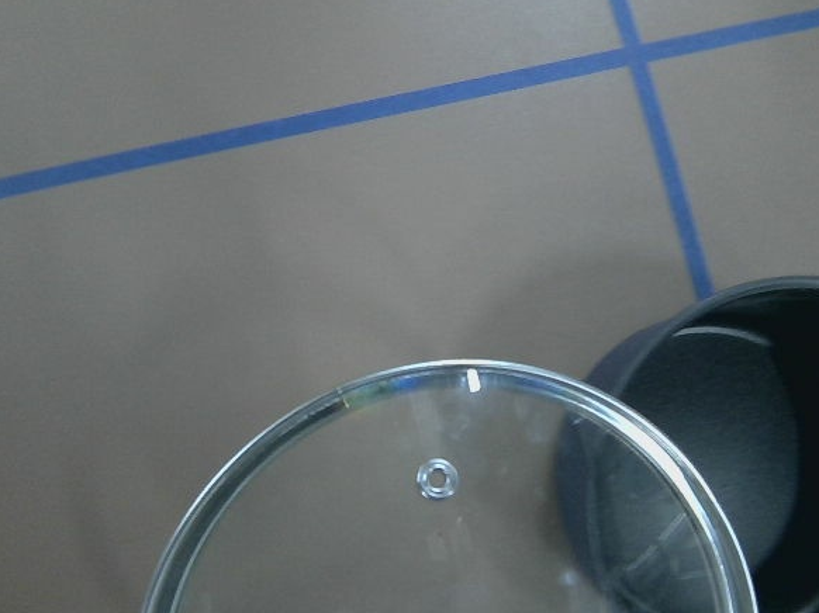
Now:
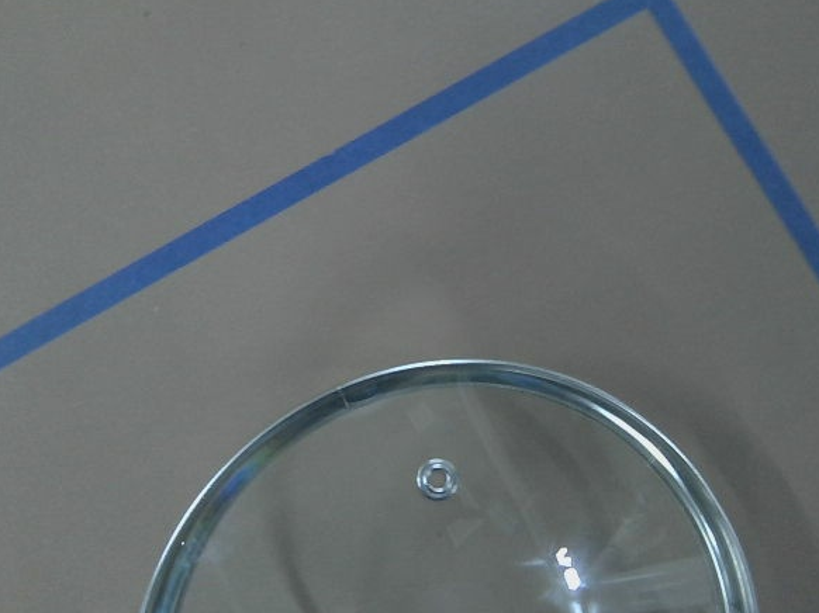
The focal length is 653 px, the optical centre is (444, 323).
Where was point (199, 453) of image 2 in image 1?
out of view
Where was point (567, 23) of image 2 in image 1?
out of view
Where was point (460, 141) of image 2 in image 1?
out of view
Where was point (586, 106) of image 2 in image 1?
out of view
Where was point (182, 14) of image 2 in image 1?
out of view
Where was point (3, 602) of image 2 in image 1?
out of view
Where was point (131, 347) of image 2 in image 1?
out of view
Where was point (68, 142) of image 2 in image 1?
out of view
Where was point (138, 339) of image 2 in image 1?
out of view
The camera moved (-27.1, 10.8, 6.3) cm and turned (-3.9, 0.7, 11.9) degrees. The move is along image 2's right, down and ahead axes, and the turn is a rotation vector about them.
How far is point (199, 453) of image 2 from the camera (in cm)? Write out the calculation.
Same point in image 1: out of view, so can't triangulate
Depth by eye ≈ 23.2 cm
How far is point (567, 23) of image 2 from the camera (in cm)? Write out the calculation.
Same point in image 1: out of view, so can't triangulate
Depth by eye ≈ 24.0 cm
